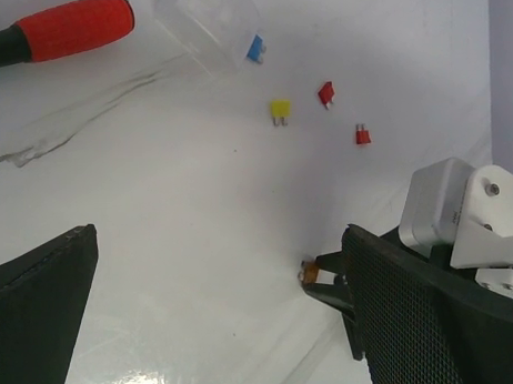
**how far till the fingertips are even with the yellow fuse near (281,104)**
Roughly 16.9 cm

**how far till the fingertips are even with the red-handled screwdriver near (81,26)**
Roughly 9.9 cm

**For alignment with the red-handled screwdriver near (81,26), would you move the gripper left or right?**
Left

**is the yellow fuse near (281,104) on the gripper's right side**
Yes

